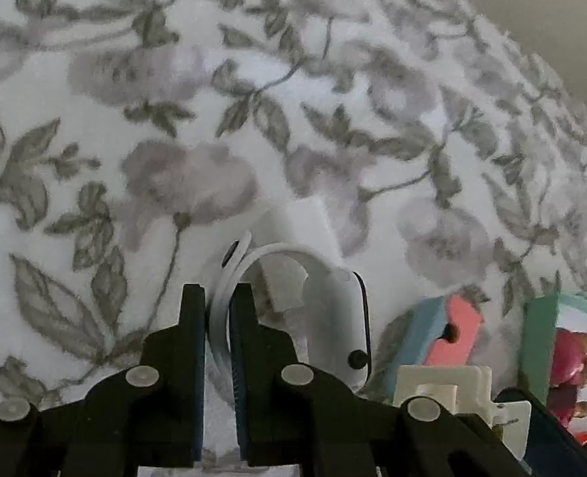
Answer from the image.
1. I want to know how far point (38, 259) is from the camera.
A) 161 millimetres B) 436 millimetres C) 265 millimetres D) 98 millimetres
A
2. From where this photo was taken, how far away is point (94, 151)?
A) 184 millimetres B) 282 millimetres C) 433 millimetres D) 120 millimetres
A
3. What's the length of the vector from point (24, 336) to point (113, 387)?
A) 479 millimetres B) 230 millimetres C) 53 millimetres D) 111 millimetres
D
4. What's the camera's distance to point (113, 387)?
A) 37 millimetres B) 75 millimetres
B
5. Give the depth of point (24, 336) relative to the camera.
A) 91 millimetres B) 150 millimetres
B
